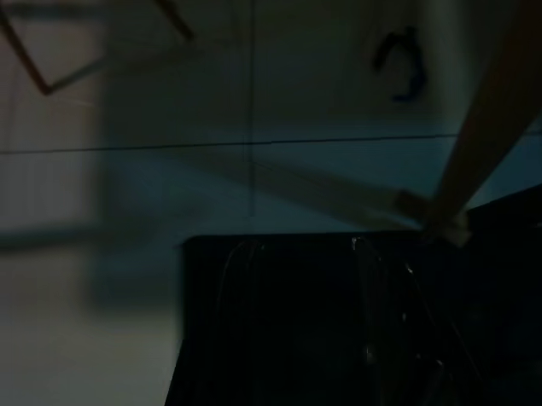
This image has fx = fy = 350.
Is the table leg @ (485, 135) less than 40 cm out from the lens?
Yes.
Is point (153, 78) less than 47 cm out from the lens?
No.
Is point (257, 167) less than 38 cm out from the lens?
No.
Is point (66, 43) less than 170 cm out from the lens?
Yes.
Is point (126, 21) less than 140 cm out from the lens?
Yes.
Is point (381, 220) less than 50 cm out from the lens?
No.
